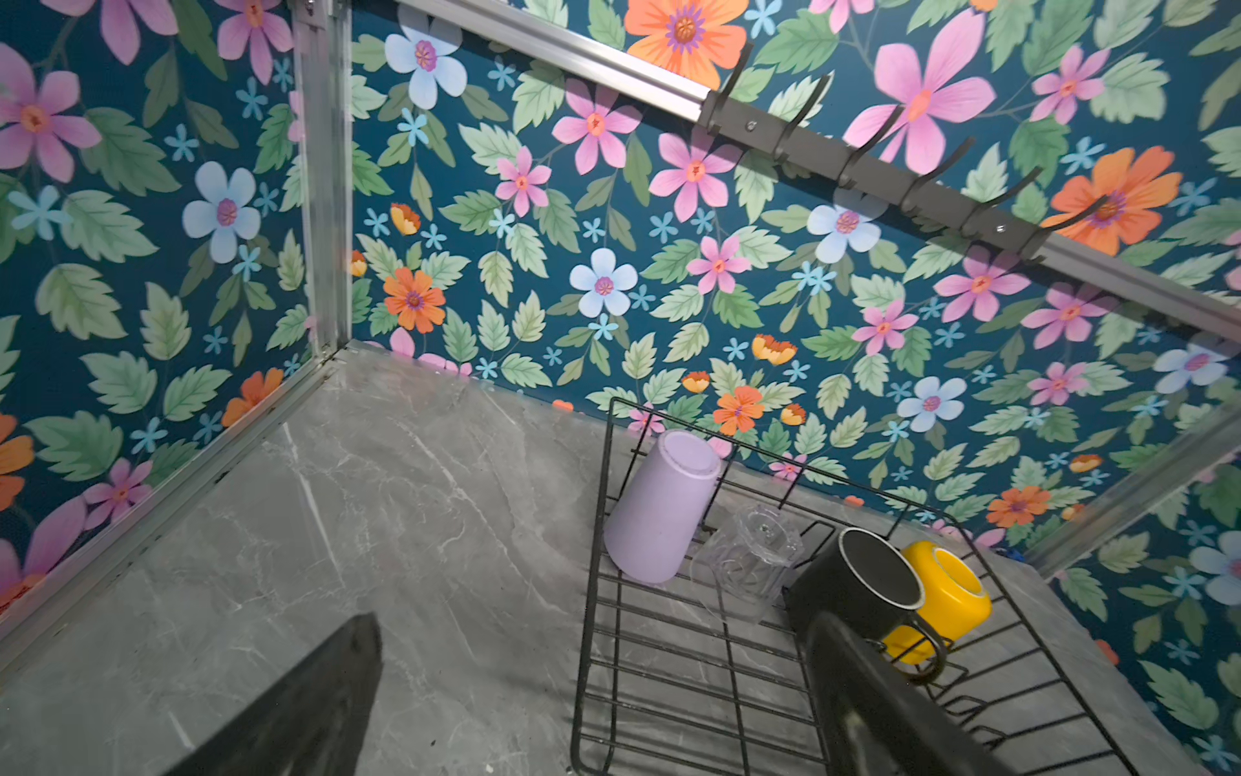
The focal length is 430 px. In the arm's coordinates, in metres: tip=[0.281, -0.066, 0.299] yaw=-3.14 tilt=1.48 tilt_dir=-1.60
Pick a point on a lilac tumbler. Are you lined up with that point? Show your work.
Lilac tumbler: at (652, 524)
Spot straight below the gripper: below the picture
Offset right in the picture ~ 0.121 m
Offset up in the picture ~ 0.225 m
Picture right, in the arm's axes = (cos(yaw), sin(yaw)) = (cos(-3.14), sin(-3.14)) = (-1.000, -0.002)
Picture up, in the arm's axes = (-sin(yaw), cos(yaw)) = (0.002, -1.000)
Move = offset right * picture right + offset up * picture up = 0.121 * (-1.000, -0.002) + 0.225 * (0.002, -1.000) = (-0.121, -0.225) m
Target = tip + move = (0.281, -0.066) + (-0.121, -0.225) = (0.160, -0.291) m
Distance to move = sqrt((-0.121)**2 + (-0.225)**2) = 0.255 m
Lined up (within 0.02 m)? 0.255 >= 0.02, so no
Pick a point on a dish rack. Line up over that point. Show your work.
Dish rack: at (691, 699)
Spot straight below the gripper: below the picture
Offset right in the picture ~ 0.186 m
Offset up in the picture ~ 0.136 m
Picture right, in the arm's axes = (cos(yaw), sin(yaw)) = (cos(-3.14), sin(-3.14)) = (-1.000, -0.002)
Picture up, in the arm's axes = (-sin(yaw), cos(yaw)) = (0.002, -1.000)
Move = offset right * picture right + offset up * picture up = 0.186 * (-1.000, -0.002) + 0.136 * (0.002, -1.000) = (-0.186, -0.136) m
Target = tip + move = (0.281, -0.066) + (-0.186, -0.136) = (0.095, -0.202) m
Distance to move = sqrt((-0.186)**2 + (-0.136)**2) = 0.230 m
Already lined up (within 0.02 m)? 0.230 >= 0.02, so no
